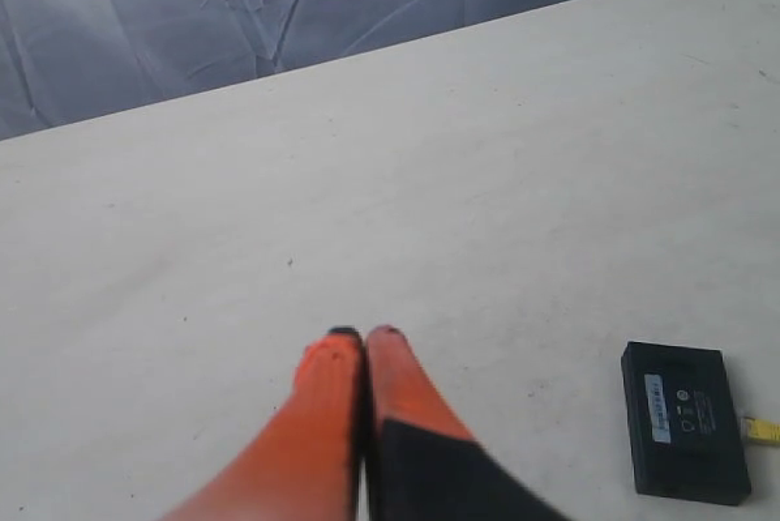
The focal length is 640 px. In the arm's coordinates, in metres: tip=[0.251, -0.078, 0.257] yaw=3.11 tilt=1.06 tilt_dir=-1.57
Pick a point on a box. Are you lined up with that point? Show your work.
Box: at (684, 418)
Where the gripper would land if lowered straight down: below the image
Gap right in the image ≈ 0.165 m
Gap up in the image ≈ 0.089 m
Image right, in the arm's axes = (cos(yaw), sin(yaw)) = (cos(3.11), sin(3.11)) = (-1.000, 0.032)
Image up, in the arm's axes = (-sin(yaw), cos(yaw)) = (-0.032, -1.000)
Move = gap right × image right + gap up × image up = 0.165 × (-1.000, 0.032) + 0.089 × (-0.032, -1.000) = (-0.168, -0.084) m
New position = tip + move = (0.251, -0.078) + (-0.168, -0.084) = (0.083, -0.162) m
Length of the move = √((-0.168)² + (-0.084)²) = 0.188 m
Lined up (within 0.02 m)? 0.188 ≥ 0.02, so no
